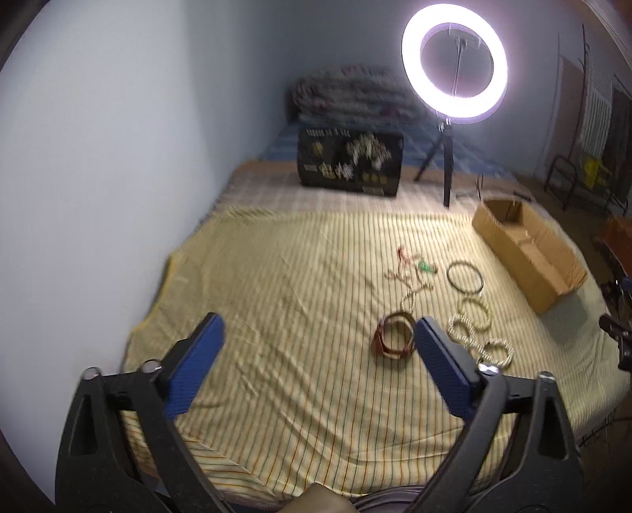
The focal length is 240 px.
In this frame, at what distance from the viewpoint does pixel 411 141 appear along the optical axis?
0.947m

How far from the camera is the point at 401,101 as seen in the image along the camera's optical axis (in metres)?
1.031

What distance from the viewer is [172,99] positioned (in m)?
0.323

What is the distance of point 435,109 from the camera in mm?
413

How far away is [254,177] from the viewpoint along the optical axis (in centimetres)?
61.9

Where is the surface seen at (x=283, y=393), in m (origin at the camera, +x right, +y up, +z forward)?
(-0.037, -0.162, 0.237)

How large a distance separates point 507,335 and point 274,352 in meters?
0.336

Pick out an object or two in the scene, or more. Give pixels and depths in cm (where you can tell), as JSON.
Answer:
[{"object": "dark thin ring", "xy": [464, 276]}, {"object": "cardboard box", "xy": [525, 253]}, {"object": "yellow striped sheet", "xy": [277, 316], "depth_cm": 31.4}, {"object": "tripod", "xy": [454, 59]}, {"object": "black jewelry display board", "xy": [350, 162], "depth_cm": 51.5}]

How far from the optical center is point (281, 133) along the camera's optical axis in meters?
1.033

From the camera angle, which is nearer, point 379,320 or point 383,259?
point 379,320

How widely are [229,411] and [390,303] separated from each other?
0.253 metres

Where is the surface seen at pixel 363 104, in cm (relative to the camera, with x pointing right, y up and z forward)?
(23.9, 73.6, 107.3)

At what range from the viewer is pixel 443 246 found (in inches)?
16.00

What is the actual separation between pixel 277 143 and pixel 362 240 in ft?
2.250

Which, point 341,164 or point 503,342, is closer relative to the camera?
point 503,342

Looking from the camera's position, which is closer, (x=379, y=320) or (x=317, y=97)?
(x=379, y=320)

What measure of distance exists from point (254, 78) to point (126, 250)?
0.704 m

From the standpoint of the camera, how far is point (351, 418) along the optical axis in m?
0.215
